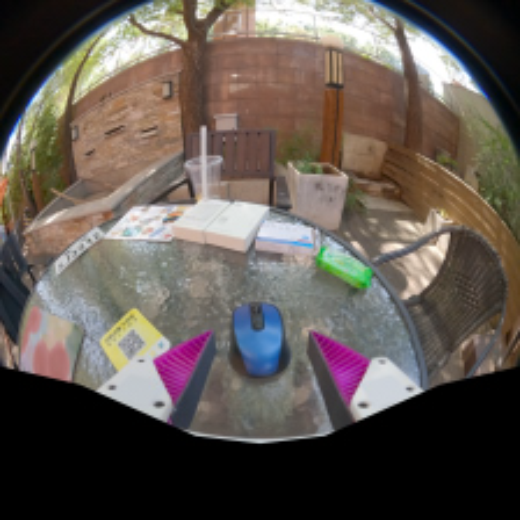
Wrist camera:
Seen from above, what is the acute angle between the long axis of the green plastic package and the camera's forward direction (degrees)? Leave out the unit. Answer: 49
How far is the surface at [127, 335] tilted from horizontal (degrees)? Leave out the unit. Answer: 1
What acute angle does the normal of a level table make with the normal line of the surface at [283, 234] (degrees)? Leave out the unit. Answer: 3
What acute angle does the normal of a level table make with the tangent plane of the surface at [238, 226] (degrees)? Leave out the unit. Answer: 89
